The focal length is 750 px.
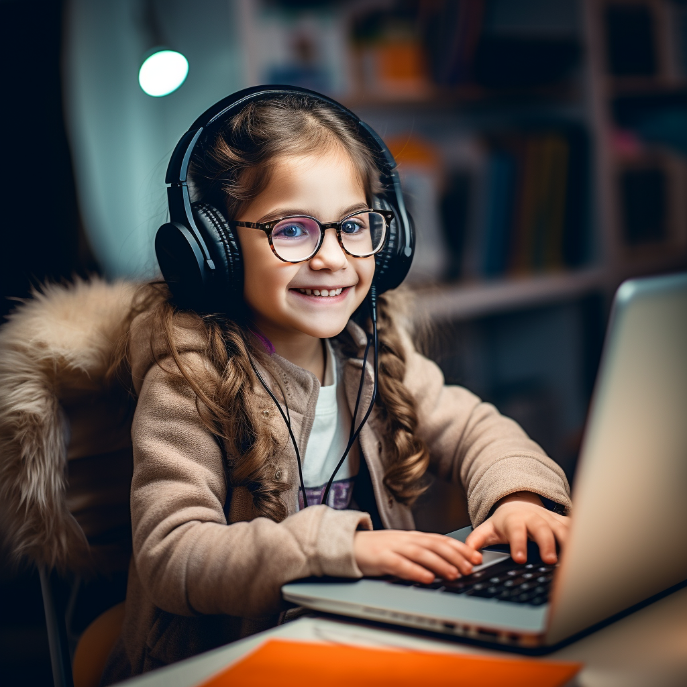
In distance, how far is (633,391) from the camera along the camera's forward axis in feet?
1.51

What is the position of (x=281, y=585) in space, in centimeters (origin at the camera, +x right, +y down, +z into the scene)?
(-5, 21, 64)

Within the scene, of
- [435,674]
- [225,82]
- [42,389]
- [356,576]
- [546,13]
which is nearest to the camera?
[435,674]

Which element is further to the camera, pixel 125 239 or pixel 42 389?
pixel 125 239

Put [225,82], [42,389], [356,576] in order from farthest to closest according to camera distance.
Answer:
[225,82] > [42,389] > [356,576]

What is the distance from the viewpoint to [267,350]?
887 mm

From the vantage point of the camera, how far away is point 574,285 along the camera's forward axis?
2.32 metres

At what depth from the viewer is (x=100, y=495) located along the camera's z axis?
87 centimetres

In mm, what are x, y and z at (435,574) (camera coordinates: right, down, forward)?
(79, 198, 643)

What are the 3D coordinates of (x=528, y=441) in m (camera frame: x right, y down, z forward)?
(0.23, 0.12, 0.92)

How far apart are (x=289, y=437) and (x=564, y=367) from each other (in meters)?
1.88

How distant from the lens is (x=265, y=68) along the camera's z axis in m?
1.83

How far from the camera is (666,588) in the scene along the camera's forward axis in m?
0.61

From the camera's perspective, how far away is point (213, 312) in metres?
0.87

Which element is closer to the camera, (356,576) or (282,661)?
(282,661)

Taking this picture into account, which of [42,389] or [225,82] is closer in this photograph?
[42,389]

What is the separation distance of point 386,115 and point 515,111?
0.46m

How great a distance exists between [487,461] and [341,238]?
0.31 metres

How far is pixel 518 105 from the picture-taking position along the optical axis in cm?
238

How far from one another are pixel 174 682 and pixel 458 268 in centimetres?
186

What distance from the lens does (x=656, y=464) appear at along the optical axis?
0.51 metres

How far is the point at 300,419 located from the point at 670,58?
231 cm

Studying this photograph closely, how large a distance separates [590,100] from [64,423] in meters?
2.04
